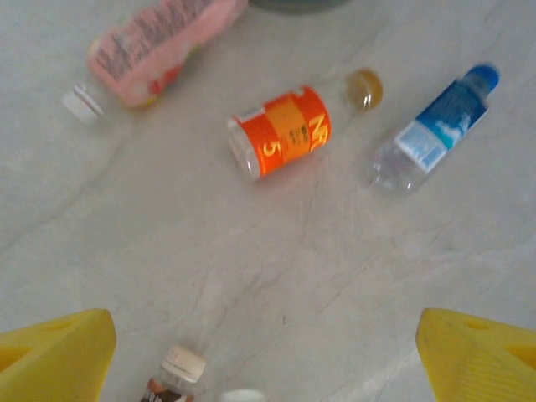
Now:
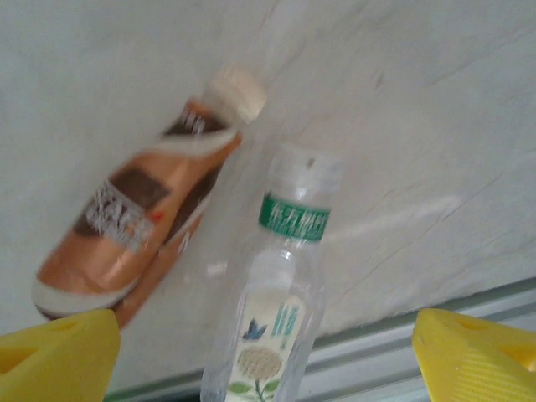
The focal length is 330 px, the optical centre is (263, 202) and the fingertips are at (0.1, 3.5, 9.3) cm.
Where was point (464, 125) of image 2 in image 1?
[355, 332]
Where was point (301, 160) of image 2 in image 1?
out of view
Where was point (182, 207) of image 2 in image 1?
out of view
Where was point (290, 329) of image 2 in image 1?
out of view
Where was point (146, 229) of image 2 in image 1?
out of view
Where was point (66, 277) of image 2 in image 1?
out of view
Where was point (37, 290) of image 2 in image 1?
out of view
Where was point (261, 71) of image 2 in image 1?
[200, 338]
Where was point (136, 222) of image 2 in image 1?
out of view
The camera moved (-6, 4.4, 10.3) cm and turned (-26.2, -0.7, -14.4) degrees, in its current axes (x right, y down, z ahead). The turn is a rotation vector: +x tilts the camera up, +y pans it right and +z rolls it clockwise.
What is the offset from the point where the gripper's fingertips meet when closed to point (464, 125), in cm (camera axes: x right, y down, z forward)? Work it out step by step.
Same point in image 1: (355, 332)
Lens distortion: small
Without the rotation = (355, 332) rotated by (26.2, 0.7, 14.4) degrees = (338, 194)
Shift in x = 338 - 464 = -126 px
Pixels from centre = 338 - 263 = 75 px
Depth = (focal length · move right - pixels from centre · move ahead) / shift = (330 · (-6) - 75 · 10.3) / (-126) = (-1980 - 772.5) / (-126) = -2752.5 / (-126) = 21.8 cm
Right of the camera ≈ 13.5 cm
Down from the camera ≈ -5.1 cm
From the fingertips = (right, down, depth) - fingertips = (13.5, -5.1, 21.8) - (0.1, 3.5, 9.3) = (13.4, -8.6, 12.5) cm
Between the fingers? no
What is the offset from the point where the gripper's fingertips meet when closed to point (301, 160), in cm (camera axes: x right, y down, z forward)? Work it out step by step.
Same point in image 1: out of view, so can't triangulate
Depth by eye ≈ 17.1 cm
Right of the camera = (x - centre x) · depth / focal length = (301 - 263) · 17.1 / 330 = 2.0 cm
Down from the camera = (y - centre y) · depth / focal length = (160 - 202) · 17.1 / 330 = -2.2 cm
From the fingertips = (right, down, depth) - fingertips = (2.0, -2.2, 17.1) - (0.1, 3.5, 9.3) = (1.9, -5.7, 7.8) cm
Between the fingers? no
